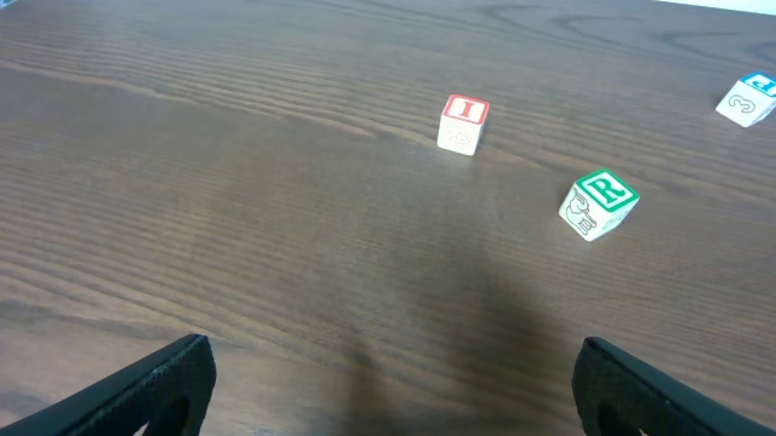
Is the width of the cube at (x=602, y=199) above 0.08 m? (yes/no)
No.
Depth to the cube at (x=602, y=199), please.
0.24 m.
